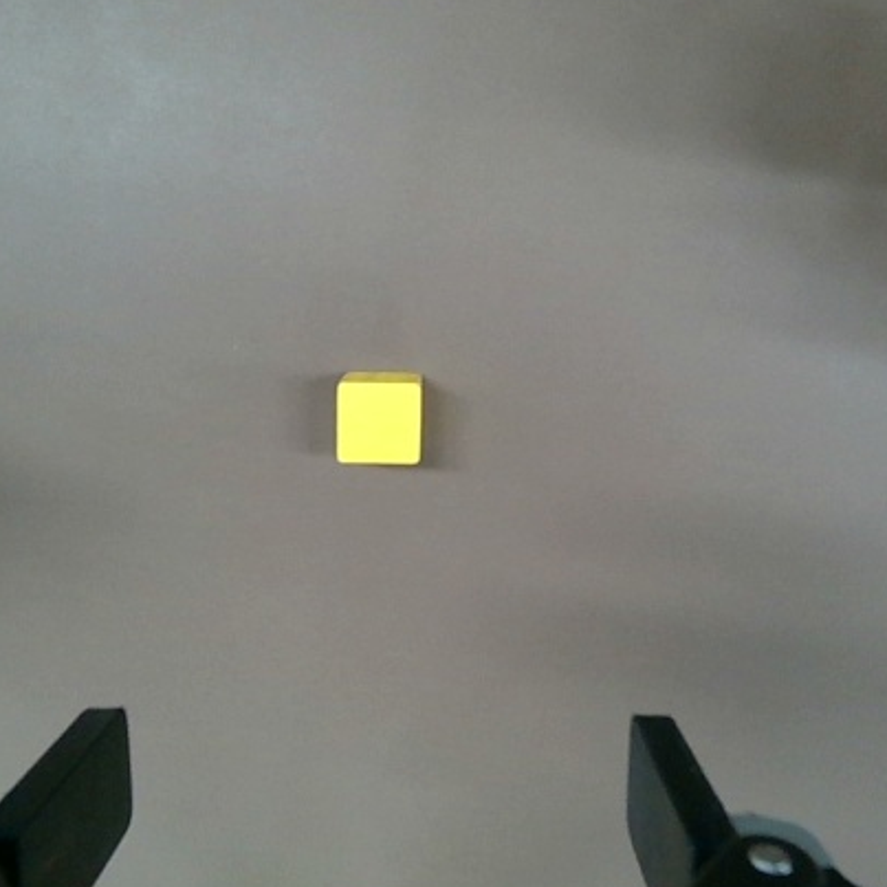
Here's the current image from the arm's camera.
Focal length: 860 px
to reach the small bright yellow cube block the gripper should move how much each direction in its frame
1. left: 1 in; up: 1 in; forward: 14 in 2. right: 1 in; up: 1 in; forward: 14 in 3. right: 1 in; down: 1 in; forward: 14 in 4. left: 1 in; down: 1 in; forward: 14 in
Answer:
1.
